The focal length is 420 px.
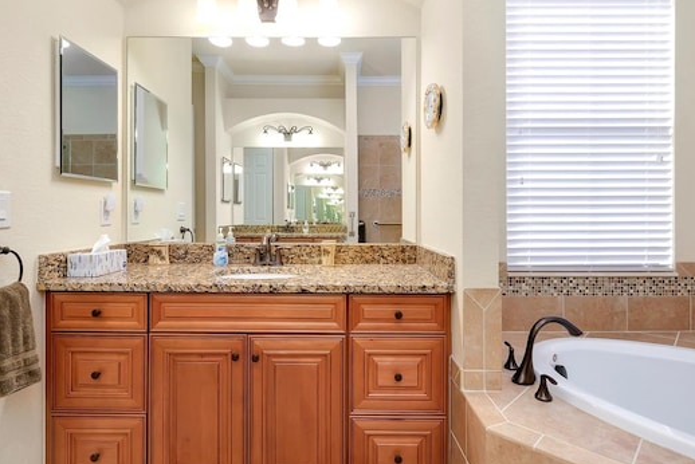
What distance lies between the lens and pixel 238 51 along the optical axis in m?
2.30

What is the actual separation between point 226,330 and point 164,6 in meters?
1.80

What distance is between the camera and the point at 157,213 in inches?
91.7

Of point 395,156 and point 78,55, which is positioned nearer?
point 78,55

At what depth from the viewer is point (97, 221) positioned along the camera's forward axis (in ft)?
6.68

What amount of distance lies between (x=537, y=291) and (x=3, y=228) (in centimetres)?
229

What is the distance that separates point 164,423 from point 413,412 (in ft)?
3.29

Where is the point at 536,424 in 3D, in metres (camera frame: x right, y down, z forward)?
(0.56, 0.57, 1.26)

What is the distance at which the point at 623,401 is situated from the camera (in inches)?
72.9

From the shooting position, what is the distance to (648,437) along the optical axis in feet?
3.82

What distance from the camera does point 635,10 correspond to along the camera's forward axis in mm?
2072

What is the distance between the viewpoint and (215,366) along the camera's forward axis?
1689mm

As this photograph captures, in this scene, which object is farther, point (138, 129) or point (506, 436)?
point (138, 129)

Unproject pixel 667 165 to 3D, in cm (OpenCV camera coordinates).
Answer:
(159, -33, 210)

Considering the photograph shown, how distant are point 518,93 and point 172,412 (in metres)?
2.15

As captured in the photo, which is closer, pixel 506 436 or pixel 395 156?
pixel 506 436

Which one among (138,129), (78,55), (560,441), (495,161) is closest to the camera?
(560,441)

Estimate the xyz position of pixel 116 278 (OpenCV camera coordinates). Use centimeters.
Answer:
(-99, 20, 177)

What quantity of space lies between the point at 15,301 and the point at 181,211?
1028mm

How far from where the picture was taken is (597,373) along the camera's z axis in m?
1.89

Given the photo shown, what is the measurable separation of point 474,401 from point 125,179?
203 cm

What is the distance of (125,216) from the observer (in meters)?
2.26

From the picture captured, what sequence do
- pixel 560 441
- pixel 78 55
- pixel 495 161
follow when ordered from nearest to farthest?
1. pixel 560 441
2. pixel 495 161
3. pixel 78 55
